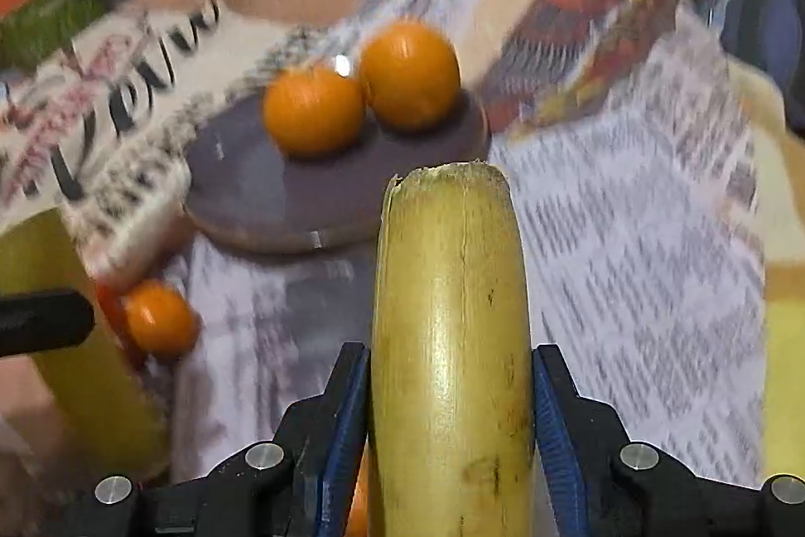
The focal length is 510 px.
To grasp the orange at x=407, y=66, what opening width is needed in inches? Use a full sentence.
The orange at x=407, y=66 is approximately 2.4 in in width.

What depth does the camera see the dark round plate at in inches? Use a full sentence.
The dark round plate sits 11.3 in from the camera.

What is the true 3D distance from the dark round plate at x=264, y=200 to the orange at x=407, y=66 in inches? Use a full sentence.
The orange at x=407, y=66 lies at a distance from the dark round plate at x=264, y=200 of about 4.5 in.

